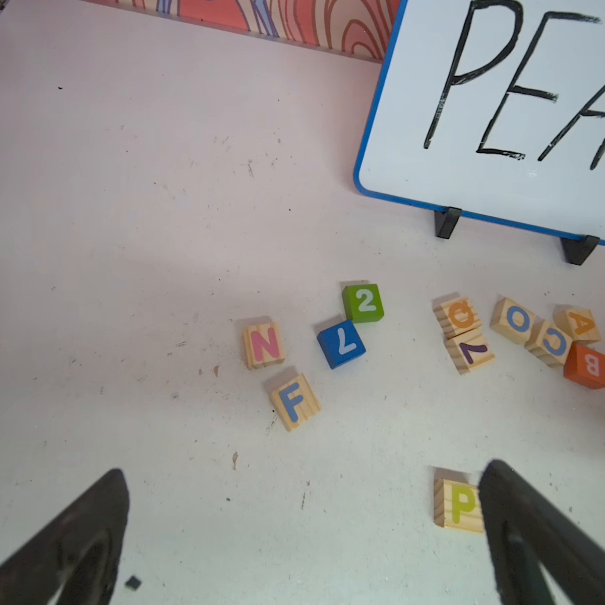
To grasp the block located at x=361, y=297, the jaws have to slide right.
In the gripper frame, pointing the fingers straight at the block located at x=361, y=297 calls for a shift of 62 millimeters to the right and 46 millimeters down.
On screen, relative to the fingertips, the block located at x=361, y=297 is higher.
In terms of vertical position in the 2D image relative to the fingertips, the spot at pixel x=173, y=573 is further down.
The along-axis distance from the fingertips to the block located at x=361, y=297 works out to 202 millimeters.
